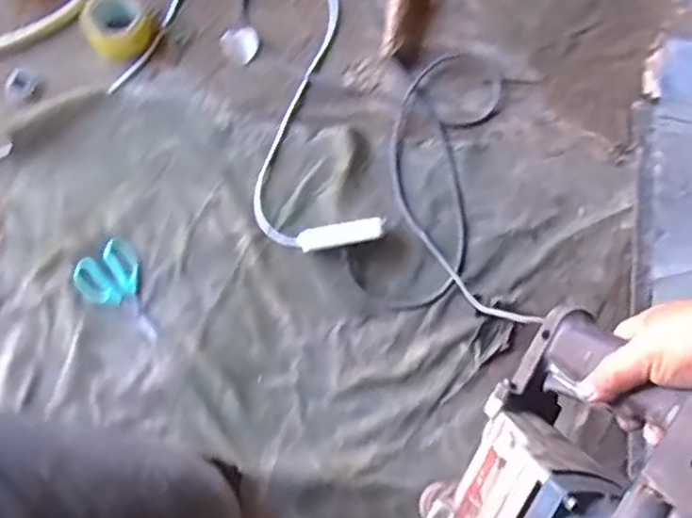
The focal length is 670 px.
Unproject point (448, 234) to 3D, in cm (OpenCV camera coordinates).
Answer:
(17.5, -4.1, 114.8)

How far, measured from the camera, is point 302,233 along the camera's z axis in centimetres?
112.3

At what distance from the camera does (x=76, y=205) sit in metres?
1.13

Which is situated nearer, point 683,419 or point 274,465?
point 683,419

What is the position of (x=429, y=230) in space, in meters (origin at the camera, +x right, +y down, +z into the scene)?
(0.144, -0.049, 1.152)

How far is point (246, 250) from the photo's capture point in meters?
1.12

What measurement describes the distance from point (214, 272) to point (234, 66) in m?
0.39

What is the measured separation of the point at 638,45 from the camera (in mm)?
1251

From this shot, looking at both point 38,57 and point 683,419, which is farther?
point 38,57

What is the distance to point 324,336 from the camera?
1.11m

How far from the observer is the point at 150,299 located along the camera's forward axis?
1.11 metres

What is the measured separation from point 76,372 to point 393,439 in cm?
51.6

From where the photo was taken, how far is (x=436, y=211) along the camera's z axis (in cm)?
116.2

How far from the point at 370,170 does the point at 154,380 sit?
504mm

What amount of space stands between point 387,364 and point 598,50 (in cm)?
71.0

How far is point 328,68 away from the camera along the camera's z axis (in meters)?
1.24

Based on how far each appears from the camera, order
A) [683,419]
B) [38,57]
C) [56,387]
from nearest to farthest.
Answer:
1. [683,419]
2. [56,387]
3. [38,57]

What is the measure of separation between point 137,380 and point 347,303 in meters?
0.36

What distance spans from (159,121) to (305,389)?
53.3cm

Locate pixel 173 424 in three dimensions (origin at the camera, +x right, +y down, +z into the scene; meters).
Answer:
(-0.272, 0.260, 1.052)

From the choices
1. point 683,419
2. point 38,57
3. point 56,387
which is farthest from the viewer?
point 38,57

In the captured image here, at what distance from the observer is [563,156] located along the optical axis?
117.7cm

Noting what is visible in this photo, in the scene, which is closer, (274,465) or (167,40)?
(274,465)
